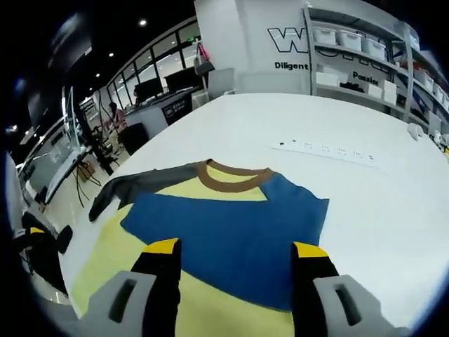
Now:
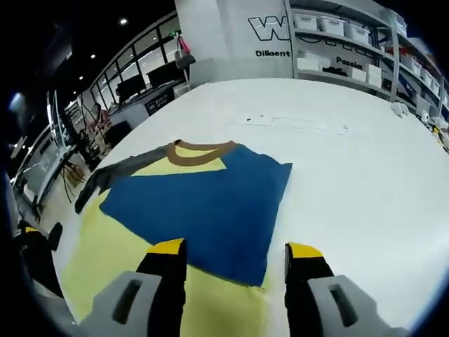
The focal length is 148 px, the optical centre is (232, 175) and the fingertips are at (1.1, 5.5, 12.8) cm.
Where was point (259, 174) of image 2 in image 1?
[299, 209]
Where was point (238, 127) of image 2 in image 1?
[271, 151]
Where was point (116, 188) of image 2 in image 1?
[140, 204]
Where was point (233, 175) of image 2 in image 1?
[273, 207]
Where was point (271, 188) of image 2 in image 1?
[310, 224]
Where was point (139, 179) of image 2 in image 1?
[167, 199]
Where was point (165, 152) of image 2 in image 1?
[196, 171]
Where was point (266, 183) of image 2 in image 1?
[305, 219]
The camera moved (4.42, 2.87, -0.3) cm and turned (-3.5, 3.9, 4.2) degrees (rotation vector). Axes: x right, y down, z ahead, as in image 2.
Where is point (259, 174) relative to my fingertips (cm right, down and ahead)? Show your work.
Match in image 1: (299, 209)
Lens distortion: too large to triangulate
Estimated depth ~ 19.2 cm
Right of the camera = (x - centre x) * depth / focal length = (259 - 232) * 19.2 / 148 = 3.5 cm
Down from the camera = (y - centre y) * depth / focal length = (174 - 175) * 19.2 / 148 = -0.1 cm
Offset = (right, down, depth) - fingertips = (3.5, -0.1, 19.2) - (1.1, 5.5, 12.8) = (2.4, -5.6, 6.4) cm
Between the fingers? no
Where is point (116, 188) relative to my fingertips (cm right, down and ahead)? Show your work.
Match in image 1: (140, 204)
Lens distortion: too large to triangulate
Estimated depth ~ 23.1 cm
Right of the camera ~ -23.2 cm
Down from the camera ~ 2.6 cm
Offset = (right, down, depth) - fingertips = (-23.2, 2.6, 23.1) - (1.1, 5.5, 12.8) = (-24.3, -2.9, 10.3) cm
Between the fingers? no
